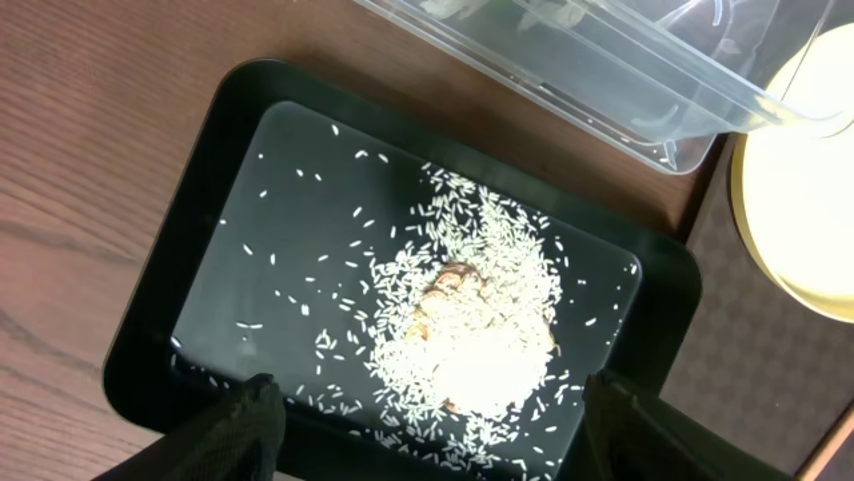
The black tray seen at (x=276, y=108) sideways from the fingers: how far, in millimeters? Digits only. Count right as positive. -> -84
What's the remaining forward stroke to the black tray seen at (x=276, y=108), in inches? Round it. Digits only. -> 7
